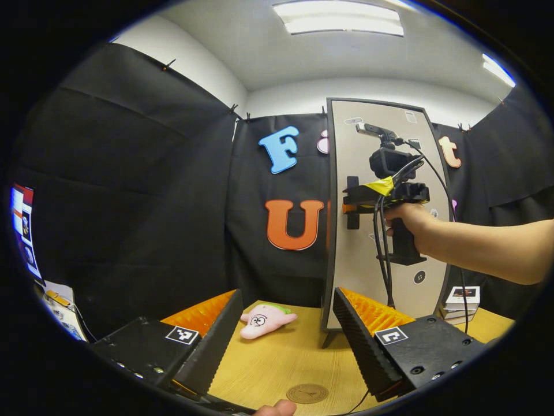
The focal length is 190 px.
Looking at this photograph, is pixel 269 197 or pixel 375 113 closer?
pixel 375 113

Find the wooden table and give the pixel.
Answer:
(283, 364)

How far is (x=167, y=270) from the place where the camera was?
0.72 m

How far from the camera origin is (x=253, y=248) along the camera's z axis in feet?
3.19

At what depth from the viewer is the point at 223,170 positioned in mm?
1022

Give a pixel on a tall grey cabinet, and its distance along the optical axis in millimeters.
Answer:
(365, 254), 421 millimeters

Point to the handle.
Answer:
[352,186]

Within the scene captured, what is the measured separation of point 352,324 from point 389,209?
0.24 metres

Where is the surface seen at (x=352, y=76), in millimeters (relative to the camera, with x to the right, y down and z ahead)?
(789, -1667, 1415)

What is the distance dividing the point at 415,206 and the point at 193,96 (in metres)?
1.12

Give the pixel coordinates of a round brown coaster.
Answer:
(307, 393)

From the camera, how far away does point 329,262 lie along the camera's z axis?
45.0cm

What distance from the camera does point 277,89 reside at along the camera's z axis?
170.6 centimetres

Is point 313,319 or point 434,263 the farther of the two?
point 313,319

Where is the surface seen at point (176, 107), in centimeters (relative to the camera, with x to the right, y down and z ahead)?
(-52.1, -56.7, 69.8)

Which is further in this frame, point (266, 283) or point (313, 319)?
point (266, 283)

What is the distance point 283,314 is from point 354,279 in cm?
33.4

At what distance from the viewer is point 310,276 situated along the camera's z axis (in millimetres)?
868

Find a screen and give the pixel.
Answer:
(24, 228)

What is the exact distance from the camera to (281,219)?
0.96 meters

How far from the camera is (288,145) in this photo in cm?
102.3

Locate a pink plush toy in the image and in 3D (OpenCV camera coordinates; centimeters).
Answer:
(264, 319), at (-5.5, 44.2, 53.6)

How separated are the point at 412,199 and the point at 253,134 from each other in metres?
1.09
